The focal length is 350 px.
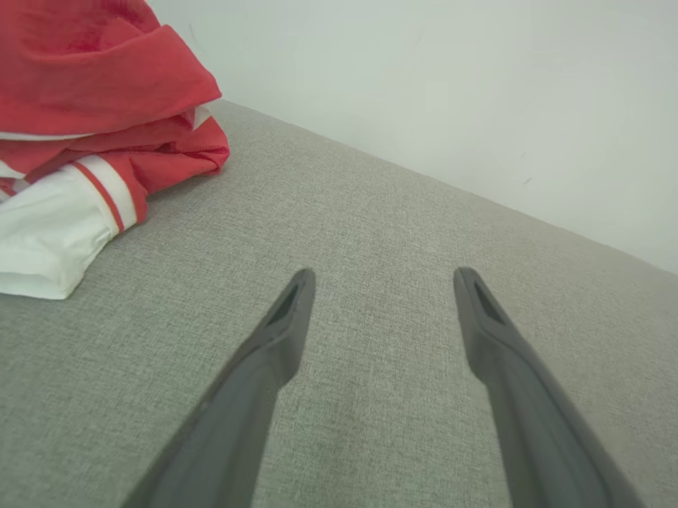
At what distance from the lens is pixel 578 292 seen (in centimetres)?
30.3

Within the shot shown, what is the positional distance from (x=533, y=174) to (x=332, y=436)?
600 mm

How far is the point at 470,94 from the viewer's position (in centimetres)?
54.2

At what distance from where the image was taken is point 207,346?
0.180m

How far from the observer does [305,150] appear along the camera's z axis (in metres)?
0.376

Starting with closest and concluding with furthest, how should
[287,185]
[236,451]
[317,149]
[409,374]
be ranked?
[236,451], [409,374], [287,185], [317,149]

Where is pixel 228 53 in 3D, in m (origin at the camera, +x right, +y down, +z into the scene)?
(-0.175, -0.322, 0.578)

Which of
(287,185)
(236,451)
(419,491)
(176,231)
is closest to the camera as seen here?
(236,451)

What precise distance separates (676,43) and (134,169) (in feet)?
2.334

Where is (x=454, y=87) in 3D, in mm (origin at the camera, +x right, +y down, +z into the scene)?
(186, -269, 541)

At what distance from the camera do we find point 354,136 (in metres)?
0.612

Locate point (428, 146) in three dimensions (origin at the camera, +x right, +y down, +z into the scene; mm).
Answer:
(158, -190, 597)

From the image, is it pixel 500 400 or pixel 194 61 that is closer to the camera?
pixel 500 400

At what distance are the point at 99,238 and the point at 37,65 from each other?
85mm

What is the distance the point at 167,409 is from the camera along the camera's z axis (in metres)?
0.156

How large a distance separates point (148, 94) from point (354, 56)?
0.439m

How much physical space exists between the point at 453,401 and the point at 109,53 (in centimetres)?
24.9

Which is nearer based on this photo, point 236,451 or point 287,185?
point 236,451

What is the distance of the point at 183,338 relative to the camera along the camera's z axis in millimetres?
180

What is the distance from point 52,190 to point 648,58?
0.724 meters

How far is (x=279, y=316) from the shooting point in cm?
9.0

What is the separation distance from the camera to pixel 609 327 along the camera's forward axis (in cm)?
27.4
